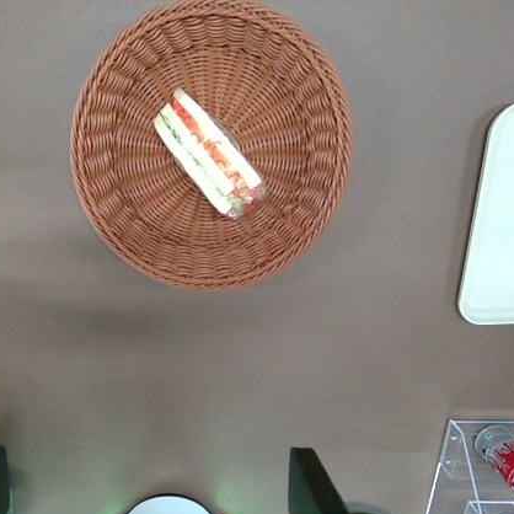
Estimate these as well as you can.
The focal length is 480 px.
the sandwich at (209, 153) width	2.1 inches
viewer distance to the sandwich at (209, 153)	18.0 inches
